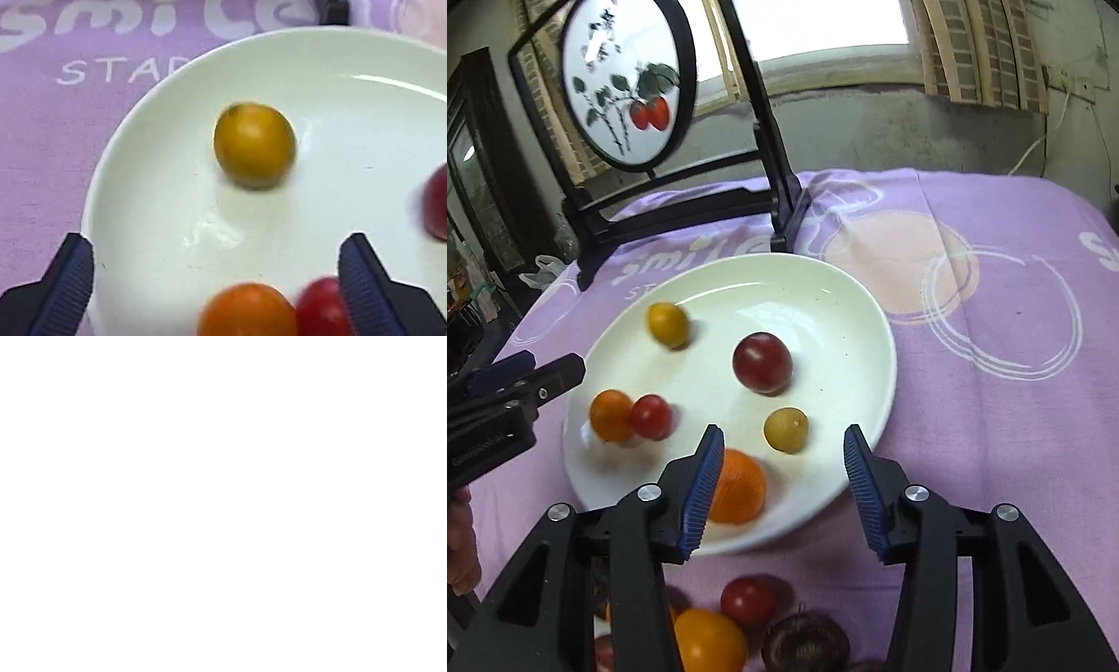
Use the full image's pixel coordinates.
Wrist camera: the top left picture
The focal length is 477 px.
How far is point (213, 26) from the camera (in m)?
0.320
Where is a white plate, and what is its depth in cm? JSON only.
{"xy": [377, 57], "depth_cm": 27.3}
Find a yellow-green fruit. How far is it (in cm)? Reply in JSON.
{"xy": [253, 146], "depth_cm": 21.3}
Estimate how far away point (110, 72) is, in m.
0.289
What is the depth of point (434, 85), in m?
0.264
